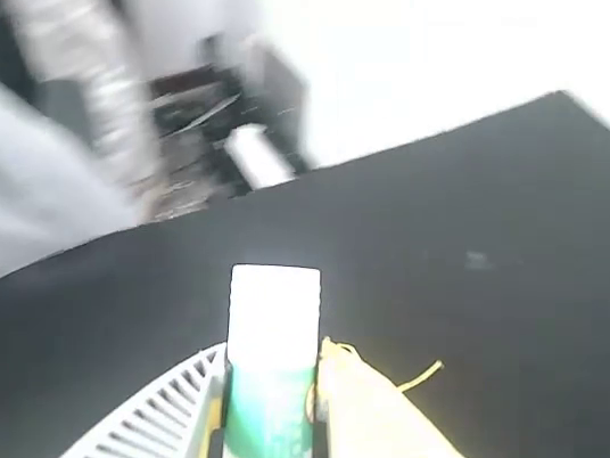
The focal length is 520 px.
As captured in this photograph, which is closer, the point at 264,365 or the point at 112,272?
the point at 264,365

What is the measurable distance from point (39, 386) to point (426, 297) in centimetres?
31.9

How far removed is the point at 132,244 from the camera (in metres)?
0.466

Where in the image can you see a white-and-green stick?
(273,329)

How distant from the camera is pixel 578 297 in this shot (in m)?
0.465

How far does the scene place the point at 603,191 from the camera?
1.792ft

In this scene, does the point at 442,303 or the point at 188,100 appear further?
the point at 188,100

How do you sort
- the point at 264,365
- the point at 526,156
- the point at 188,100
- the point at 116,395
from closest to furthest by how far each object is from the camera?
the point at 264,365 < the point at 116,395 < the point at 526,156 < the point at 188,100

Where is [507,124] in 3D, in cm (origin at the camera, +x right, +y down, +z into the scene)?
(22.6, -11.7, 59.8)

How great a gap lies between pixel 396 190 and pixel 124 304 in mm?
281

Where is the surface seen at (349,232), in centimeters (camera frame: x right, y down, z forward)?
(4.2, 0.4, 48.9)

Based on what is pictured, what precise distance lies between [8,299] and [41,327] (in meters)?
0.043

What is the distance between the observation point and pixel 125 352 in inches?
15.96

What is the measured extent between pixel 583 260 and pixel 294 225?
264 millimetres

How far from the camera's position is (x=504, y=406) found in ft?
1.321

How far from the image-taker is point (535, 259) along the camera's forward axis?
1.601 ft

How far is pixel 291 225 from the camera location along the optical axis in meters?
0.490

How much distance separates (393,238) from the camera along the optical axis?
49.0cm
